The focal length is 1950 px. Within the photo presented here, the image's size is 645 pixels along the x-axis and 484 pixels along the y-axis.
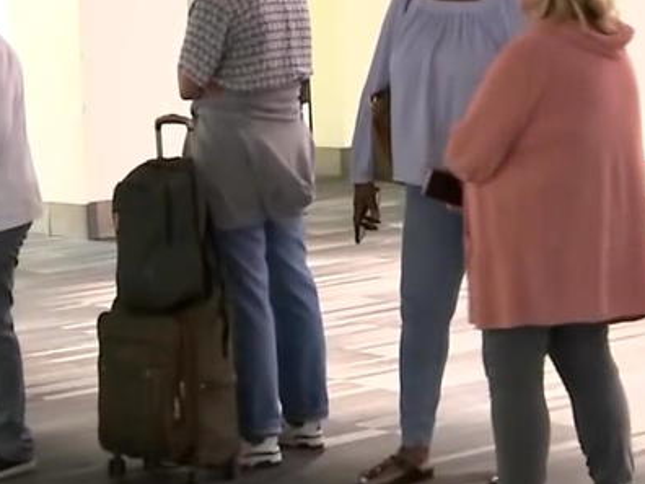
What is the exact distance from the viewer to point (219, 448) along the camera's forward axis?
494cm

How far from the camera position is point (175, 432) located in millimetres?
4899

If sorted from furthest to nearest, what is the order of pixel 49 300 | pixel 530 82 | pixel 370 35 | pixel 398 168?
pixel 370 35
pixel 49 300
pixel 398 168
pixel 530 82

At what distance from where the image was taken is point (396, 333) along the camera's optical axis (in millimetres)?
7120

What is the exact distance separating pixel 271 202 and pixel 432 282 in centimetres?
52

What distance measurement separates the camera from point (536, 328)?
4.07 m

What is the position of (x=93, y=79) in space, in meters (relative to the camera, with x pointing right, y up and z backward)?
(-1.18, 0.84, -9.96)

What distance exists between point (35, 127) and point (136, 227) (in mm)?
5553

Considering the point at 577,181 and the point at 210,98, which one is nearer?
the point at 577,181

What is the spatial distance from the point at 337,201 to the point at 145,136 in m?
1.55

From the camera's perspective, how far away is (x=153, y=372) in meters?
4.86

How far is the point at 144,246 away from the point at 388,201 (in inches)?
259

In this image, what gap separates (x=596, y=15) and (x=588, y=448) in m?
0.97

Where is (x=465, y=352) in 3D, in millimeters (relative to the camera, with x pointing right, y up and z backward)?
(484, -377, -6742)

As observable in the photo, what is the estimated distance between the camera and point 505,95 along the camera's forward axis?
3861 millimetres

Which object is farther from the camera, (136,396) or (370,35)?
(370,35)

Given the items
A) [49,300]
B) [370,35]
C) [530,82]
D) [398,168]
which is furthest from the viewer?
[370,35]

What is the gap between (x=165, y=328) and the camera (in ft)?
15.8

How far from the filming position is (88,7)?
986 centimetres

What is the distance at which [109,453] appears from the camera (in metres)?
5.34

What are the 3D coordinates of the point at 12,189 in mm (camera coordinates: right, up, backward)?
(-789, 132, -4921)

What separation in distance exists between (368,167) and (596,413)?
0.98m
